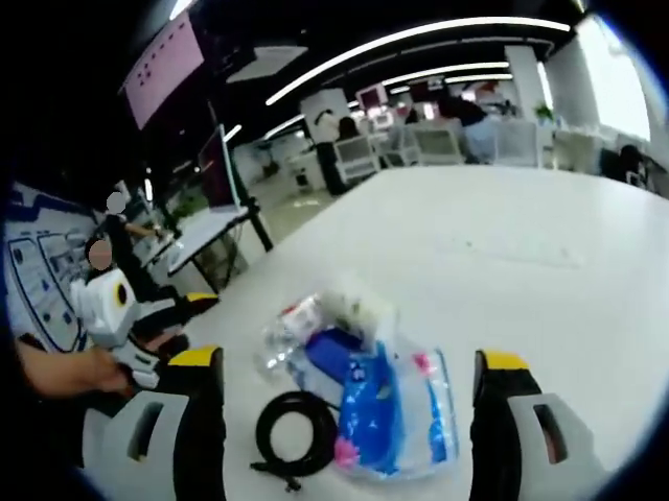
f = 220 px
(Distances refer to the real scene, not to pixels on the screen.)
| dist point 348,231 to point 315,256 | 11.5 cm |
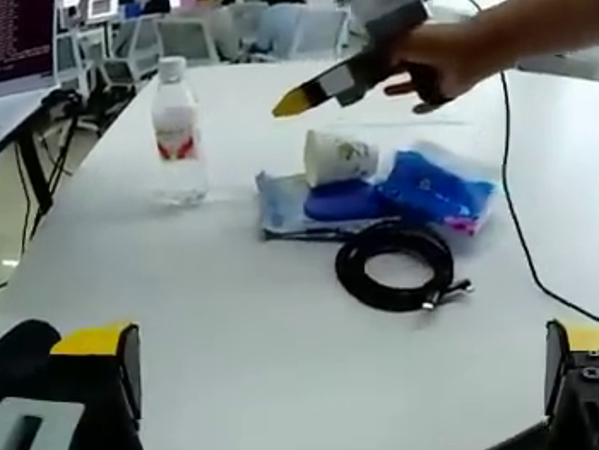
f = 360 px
| dist the paper cup at 339,158 to the white table at 262,370 | 26.1 cm |
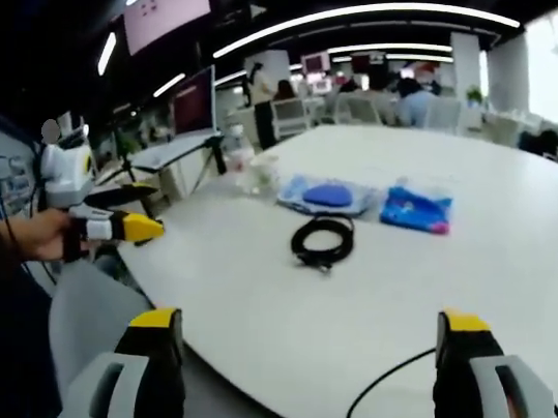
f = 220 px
| dist point 356,309 to point 267,142 | 360.2 cm |
